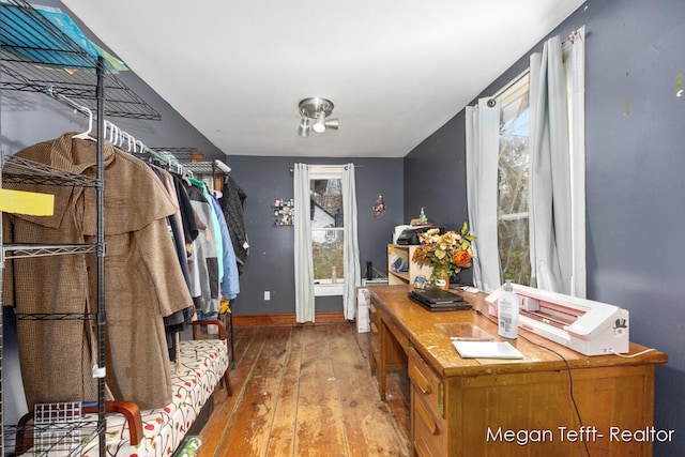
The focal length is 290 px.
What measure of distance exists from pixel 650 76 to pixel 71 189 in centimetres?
225

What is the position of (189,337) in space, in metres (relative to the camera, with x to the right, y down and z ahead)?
(-1.29, 0.92, 2.47)

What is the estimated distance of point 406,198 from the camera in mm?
4059

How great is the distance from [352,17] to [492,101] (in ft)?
3.76

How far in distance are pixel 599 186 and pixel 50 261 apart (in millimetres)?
2285

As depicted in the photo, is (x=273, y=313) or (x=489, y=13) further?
(x=273, y=313)

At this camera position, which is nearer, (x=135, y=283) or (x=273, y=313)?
(x=135, y=283)

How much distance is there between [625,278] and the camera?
3.99ft

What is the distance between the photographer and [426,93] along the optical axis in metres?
2.23

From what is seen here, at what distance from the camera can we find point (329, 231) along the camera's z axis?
4.13 m

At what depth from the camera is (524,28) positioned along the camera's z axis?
5.07 feet

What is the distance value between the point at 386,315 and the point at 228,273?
3.93 ft

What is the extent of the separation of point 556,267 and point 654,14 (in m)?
1.07

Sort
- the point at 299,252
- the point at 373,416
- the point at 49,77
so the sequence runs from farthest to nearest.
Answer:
1. the point at 299,252
2. the point at 373,416
3. the point at 49,77

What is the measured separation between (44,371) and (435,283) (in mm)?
2073

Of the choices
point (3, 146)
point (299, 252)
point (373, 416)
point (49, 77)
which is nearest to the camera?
point (3, 146)

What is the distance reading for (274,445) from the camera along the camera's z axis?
1718 mm

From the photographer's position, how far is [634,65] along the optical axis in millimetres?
1166

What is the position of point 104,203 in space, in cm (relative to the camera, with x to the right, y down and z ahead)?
(-94, -10, 115)

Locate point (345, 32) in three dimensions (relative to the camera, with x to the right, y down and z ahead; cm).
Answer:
(1, -103, 154)

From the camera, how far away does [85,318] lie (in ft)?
3.38

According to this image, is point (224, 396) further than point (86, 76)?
Yes

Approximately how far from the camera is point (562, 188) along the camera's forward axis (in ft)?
4.66
